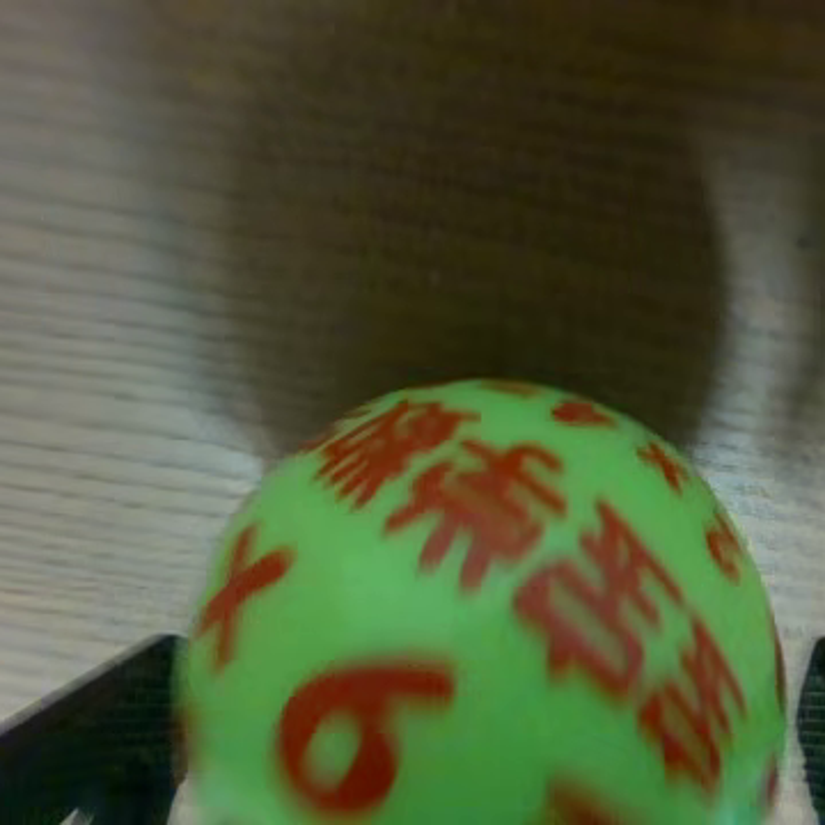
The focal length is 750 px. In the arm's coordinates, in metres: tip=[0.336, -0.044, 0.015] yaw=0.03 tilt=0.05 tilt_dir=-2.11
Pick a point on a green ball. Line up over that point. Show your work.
Green ball: at (484, 654)
Spot straight below the gripper: (483, 547)
Error right in the image ≈ 0.001 m
Error up in the image ≈ 0.032 m, after correcting for the viewing angle (in raw pixels, the point is below the landing spot)
Image right, in the arm's axes = (cos(yaw), sin(yaw)) = (cos(0.03), sin(0.03)) = (1.000, 0.030)
Image up, in the arm's axes = (-sin(yaw), cos(yaw)) = (-0.030, 1.000)
Move = error right · image right + error up · image up = 0.001 · (1.000, 0.030) + 0.032 · (-0.030, 1.000) = (0.000, 0.032) m
New position = tip + move = (0.336, -0.044) + (0.000, 0.032) = (0.336, -0.012) m
Distance to move = √(0.000² + 0.032²) = 0.032 m
Lined up before the move (within 0.02 m)? 0.032 ≥ 0.02, so no
